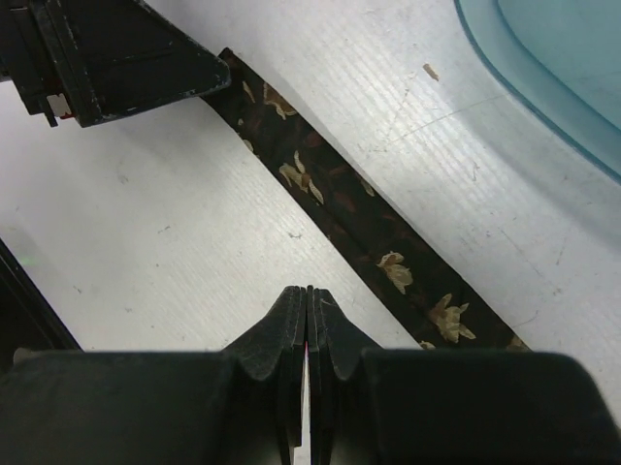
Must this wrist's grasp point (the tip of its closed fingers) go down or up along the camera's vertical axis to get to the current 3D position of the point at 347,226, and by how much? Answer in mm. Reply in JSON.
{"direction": "up", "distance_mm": 22}

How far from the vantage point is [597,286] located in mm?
211

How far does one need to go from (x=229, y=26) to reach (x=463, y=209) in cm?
19.3

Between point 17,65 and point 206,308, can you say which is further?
point 206,308

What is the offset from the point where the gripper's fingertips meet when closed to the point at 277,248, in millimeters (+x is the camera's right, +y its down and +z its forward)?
(-19, -7, 114)

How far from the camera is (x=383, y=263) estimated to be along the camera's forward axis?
0.23 metres

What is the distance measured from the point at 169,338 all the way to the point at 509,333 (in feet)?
0.79

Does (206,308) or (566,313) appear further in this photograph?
(206,308)

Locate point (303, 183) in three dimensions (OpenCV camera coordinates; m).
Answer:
(-0.003, -0.031, 0.246)

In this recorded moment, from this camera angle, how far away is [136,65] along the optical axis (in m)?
0.19

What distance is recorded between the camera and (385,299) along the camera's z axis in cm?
24.0

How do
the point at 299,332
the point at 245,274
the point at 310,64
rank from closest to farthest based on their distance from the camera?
1. the point at 299,332
2. the point at 310,64
3. the point at 245,274

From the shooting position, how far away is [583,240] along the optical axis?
211 mm

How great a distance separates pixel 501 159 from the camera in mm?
218

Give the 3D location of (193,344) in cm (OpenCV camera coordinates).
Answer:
(-8.8, 8.7, 29.3)

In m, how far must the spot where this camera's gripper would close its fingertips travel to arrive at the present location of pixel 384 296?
0.11

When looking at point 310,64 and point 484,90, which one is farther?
point 310,64

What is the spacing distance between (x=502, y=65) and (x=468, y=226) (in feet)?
0.35

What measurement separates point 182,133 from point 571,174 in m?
0.25

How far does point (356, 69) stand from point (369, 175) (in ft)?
0.22

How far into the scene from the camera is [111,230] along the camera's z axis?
303mm

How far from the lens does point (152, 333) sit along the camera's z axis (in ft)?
0.99

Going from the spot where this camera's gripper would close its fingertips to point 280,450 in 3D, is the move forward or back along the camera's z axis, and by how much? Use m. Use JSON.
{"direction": "back", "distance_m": 0.082}

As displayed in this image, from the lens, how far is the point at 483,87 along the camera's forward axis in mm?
216

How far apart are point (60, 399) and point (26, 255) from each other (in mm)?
378

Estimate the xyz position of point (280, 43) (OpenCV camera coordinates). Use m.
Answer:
(-0.018, -0.122, 0.246)

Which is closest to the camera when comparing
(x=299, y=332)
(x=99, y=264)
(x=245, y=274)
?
(x=299, y=332)
